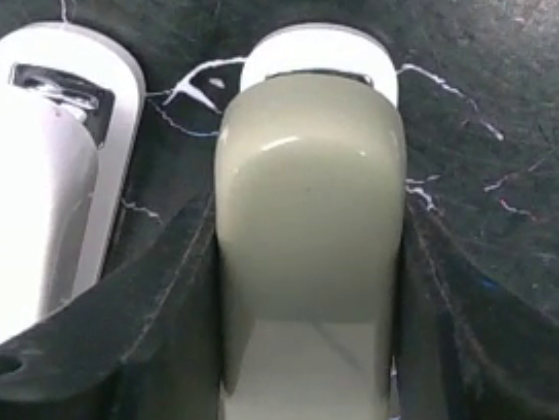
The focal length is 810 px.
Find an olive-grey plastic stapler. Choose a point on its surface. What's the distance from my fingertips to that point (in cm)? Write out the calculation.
Where the fingertips would meet: at (309, 214), depth ~ 14.9 cm
Olive-grey plastic stapler: at (309, 159), depth ~ 11.2 cm
Ahead = object depth - fingertip depth = 11.2 - 14.9 = -3.7 cm
Right of the fingertips ~ 0.0 cm
Down from the fingertips ~ -1.2 cm
Total distance = sqrt(ahead**2 + right**2 + down**2) = sqrt((-3.7)**2 + 0.0**2 + (-1.2)**2) = 3.9 cm
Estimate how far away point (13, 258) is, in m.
0.121
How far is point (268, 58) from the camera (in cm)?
15.3
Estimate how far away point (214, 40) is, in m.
0.157
